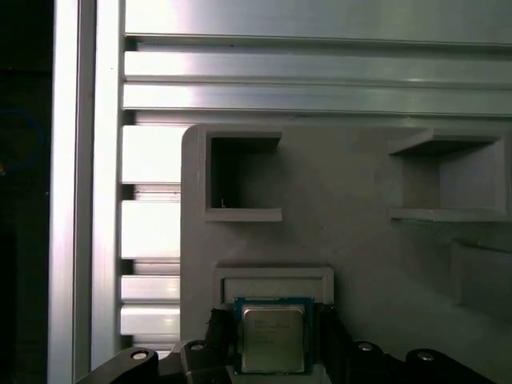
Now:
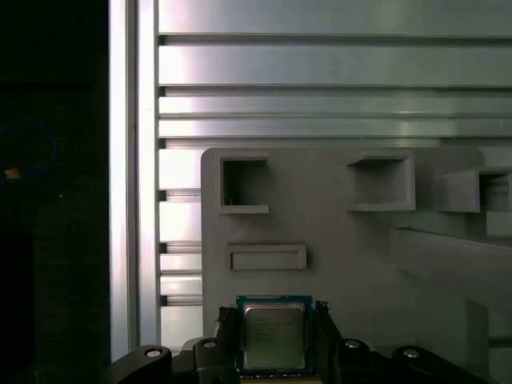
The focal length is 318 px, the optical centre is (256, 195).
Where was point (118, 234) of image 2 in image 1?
[61, 245]
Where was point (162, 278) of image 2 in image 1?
[124, 310]
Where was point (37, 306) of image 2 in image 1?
[18, 310]
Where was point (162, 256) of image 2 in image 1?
[124, 278]
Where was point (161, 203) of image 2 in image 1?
[124, 202]
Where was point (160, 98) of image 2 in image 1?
[126, 54]
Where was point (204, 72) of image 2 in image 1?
[189, 17]
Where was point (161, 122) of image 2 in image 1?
[127, 86]
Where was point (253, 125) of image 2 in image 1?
[258, 94]
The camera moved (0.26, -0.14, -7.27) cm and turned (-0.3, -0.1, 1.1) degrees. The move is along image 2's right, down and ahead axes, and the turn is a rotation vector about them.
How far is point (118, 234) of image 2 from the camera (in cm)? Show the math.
Same point in image 1: (61, 245)
Lens distortion: small
With the camera's turn undone = (61, 245) rotated by (0.3, 0.1, -1.1) degrees = (63, 247)
Parallax in x = 63 − 118 = -55 px
Pixels from centre = 63 − 256 = -193 px
Depth = (focal length × move right − pixels from centre × move ahead) ÷ parallax = (318 × 0.26 − (-193) × (-7.27)) ÷ (-55) = (82.68 − 1403.11) ÷ (-55) = -1320.43 ÷ (-55) = 24.0 cm
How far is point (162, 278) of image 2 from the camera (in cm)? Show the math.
Same point in image 1: (124, 310)
Lens distortion: small
With the camera's turn undone = (124, 310) rotated by (0.3, 0.1, -1.1) degrees = (127, 311)
Parallax in x = 127 − 162 = -35 px
Pixels from centre = 127 − 256 = -129 px
Depth = (focal length × move right − pixels from centre × move ahead) ÷ parallax = (318 × 0.26 − (-129) × (-7.27)) ÷ (-35) = (82.68 − 937.83) ÷ (-35) = -855.15 ÷ (-35) = 24.4 cm
